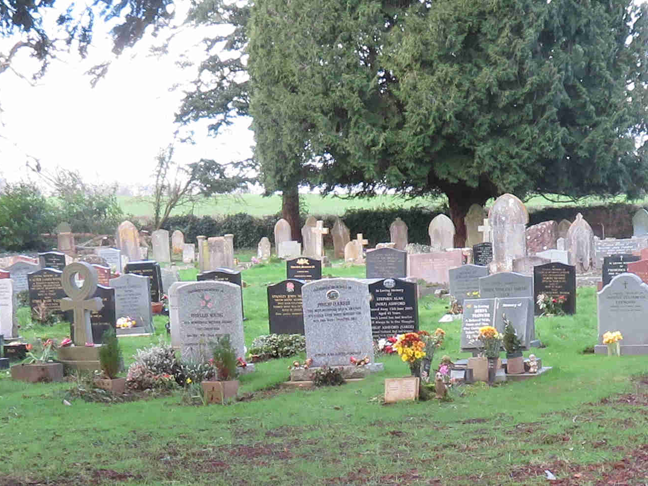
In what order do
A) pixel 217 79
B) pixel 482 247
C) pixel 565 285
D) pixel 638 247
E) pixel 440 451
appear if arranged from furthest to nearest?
pixel 217 79
pixel 482 247
pixel 638 247
pixel 565 285
pixel 440 451

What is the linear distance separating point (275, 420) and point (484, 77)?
78.8ft

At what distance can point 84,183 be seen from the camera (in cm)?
3977

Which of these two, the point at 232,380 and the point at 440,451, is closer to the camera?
the point at 440,451

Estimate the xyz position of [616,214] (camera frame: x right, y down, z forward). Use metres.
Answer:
(8.82, -0.86, 41.25)

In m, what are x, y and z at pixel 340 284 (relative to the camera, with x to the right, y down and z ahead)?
(0.15, 0.35, 11.70)

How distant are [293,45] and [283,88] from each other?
1131 millimetres

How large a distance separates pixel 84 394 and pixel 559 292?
7.46 m

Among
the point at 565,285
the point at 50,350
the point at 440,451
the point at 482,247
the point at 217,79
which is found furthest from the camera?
the point at 217,79

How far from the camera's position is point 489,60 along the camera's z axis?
107 feet

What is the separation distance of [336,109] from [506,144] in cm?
434

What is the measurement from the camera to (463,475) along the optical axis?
680 cm

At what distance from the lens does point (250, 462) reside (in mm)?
7383

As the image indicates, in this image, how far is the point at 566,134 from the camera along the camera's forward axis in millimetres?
32809

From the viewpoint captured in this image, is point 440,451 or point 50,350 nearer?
point 440,451

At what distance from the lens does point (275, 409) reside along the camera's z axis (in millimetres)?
9390

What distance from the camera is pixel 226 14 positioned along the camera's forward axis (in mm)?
39720

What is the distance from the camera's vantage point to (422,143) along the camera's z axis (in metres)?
32.8

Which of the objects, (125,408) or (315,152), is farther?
(315,152)

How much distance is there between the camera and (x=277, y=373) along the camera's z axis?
453 inches

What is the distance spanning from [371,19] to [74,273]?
21944 mm

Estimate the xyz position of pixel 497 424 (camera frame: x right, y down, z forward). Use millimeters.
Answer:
(1064, 1113, 8407)

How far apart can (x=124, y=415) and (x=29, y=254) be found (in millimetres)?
26420
